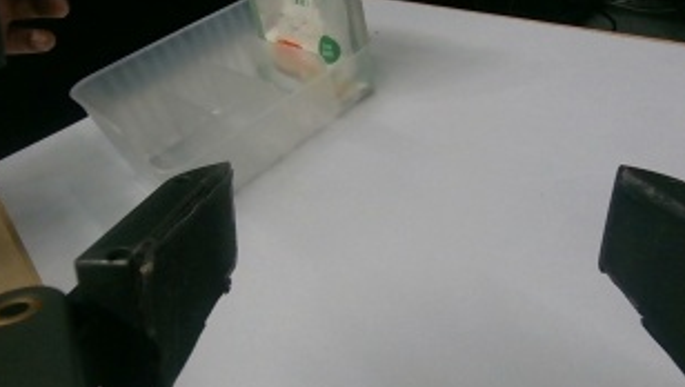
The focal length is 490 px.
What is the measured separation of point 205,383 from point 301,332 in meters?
0.06

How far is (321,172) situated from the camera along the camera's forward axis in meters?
0.39

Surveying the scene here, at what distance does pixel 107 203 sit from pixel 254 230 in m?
0.16

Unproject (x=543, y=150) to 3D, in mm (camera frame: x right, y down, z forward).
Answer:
(148, -32, 346)

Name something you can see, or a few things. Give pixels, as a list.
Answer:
- clear bin [223,98]

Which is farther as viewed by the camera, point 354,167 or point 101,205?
point 101,205

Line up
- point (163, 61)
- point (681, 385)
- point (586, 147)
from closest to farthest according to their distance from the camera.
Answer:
point (681, 385)
point (586, 147)
point (163, 61)

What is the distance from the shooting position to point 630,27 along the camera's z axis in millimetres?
1642

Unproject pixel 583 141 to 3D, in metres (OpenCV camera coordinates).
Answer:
(0.177, -0.038, 0.341)

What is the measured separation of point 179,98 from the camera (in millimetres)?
472

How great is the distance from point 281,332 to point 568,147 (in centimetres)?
23.5

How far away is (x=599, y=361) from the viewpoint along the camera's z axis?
0.744ft

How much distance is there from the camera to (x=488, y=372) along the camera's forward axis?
0.780ft

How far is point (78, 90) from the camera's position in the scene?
1.360ft

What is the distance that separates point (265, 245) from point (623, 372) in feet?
0.75

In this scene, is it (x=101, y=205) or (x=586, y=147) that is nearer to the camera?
(x=586, y=147)

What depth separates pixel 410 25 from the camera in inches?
22.22

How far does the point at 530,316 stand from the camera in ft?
0.83
